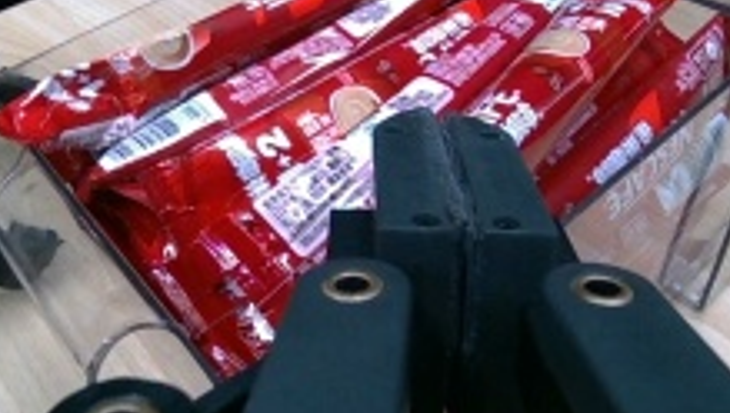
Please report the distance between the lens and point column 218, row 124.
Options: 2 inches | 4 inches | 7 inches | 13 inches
7 inches
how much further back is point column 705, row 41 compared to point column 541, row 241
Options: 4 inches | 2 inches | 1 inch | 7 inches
4 inches
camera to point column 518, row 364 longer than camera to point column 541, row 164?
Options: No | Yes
No
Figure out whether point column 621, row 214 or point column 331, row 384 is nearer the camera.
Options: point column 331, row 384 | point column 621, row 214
point column 331, row 384
